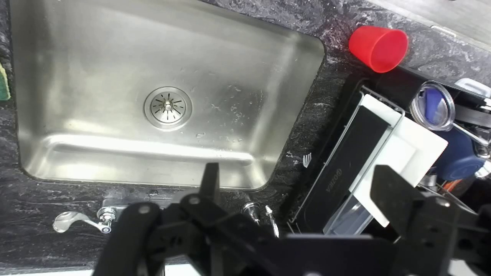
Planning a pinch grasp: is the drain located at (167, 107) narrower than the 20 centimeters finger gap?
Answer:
yes
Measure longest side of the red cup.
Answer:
Looks like 10.7 centimeters.
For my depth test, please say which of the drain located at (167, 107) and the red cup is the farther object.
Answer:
The drain, it's more distant.
